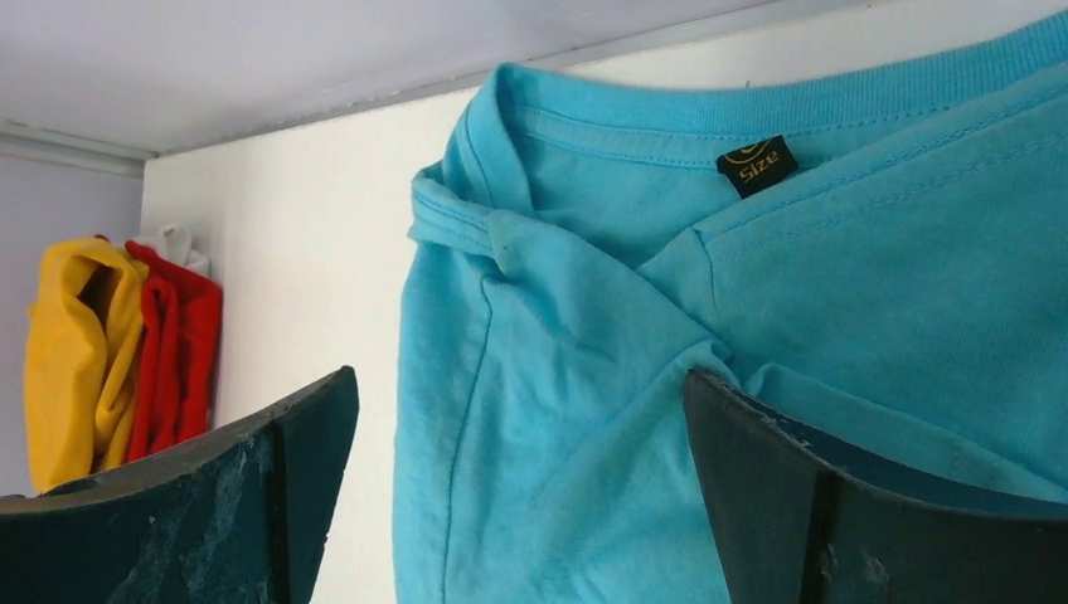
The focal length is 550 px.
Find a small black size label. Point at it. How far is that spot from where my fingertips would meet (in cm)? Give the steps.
Where the fingertips would meet: at (519, 380), depth ~ 14.9 cm
Small black size label: at (757, 165), depth ~ 13.7 cm
Ahead = object depth - fingertip depth = 13.7 - 14.9 = -1.2 cm
Right of the fingertips ~ 6.0 cm
Down from the fingertips ~ -5.6 cm
Distance = sqrt(ahead**2 + right**2 + down**2) = sqrt((-1.2)**2 + 6.0**2 + (-5.6)**2) = 8.3 cm
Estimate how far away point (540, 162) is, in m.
0.19
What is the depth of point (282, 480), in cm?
10.2
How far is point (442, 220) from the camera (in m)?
0.19
